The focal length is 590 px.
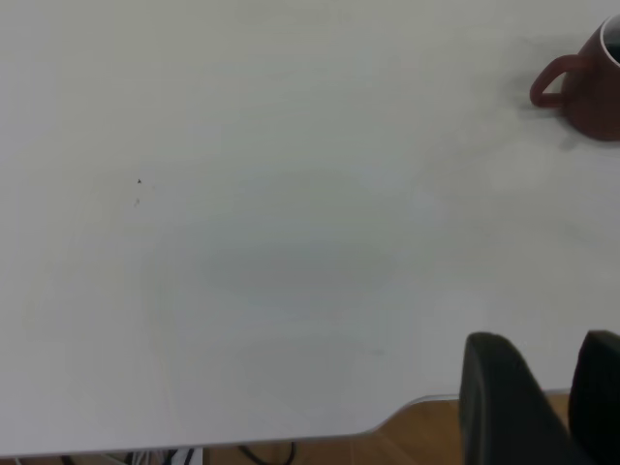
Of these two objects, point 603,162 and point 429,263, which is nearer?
point 429,263

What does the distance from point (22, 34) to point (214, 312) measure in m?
0.389

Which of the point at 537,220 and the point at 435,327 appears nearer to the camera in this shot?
the point at 435,327

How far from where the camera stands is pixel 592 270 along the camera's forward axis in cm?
51.7

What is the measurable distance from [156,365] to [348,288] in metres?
0.171

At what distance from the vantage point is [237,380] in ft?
1.578

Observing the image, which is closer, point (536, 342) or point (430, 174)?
point (536, 342)

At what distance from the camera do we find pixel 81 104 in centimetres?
60.2

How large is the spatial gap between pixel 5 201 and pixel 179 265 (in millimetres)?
180

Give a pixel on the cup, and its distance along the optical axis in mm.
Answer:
[586, 92], 542 mm

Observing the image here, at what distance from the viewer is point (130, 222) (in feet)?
1.783

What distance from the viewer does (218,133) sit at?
0.585 metres

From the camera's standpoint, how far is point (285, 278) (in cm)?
51.8

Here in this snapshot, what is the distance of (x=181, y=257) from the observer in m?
0.528

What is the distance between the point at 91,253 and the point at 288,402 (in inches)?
8.68

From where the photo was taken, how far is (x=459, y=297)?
1.666 feet

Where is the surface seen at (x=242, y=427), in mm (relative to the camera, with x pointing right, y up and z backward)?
(-58, -147, -465)

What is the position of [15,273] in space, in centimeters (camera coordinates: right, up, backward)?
(-26.2, -3.0, -52.3)
